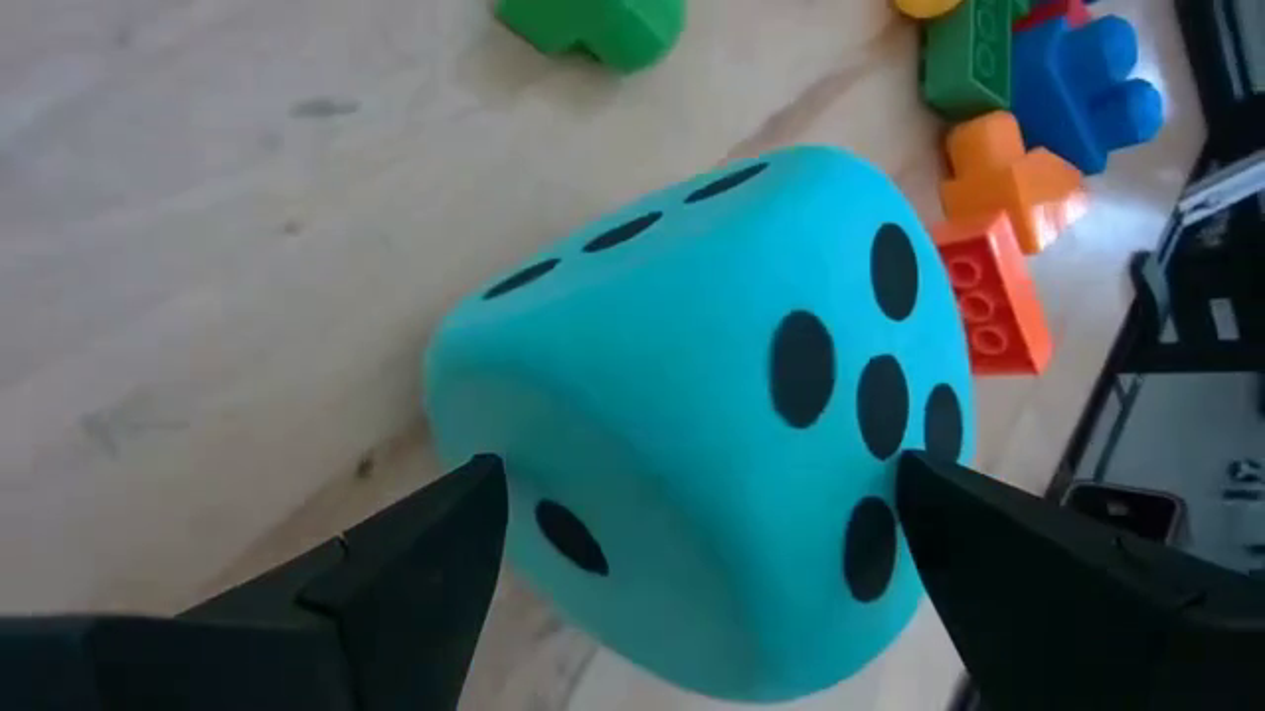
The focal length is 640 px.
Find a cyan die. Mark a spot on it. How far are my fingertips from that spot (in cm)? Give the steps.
Where the fingertips would meet: at (696, 473), depth ≈ 11.0 cm
Cyan die: at (692, 417), depth ≈ 8.4 cm
Forward = object depth − fingertip depth = 8.4 − 11.0 = -2.6 cm
Right of the fingertips ≈ -0.3 cm
Down from the fingertips ≈ -1.2 cm
Straight-line distance = √(forward² + right² + down²) = √((-2.6)² + (-0.3)² + (-1.2)²) = 2.9 cm
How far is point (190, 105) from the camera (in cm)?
12.3
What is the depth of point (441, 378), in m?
0.113
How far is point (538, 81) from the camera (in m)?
0.165
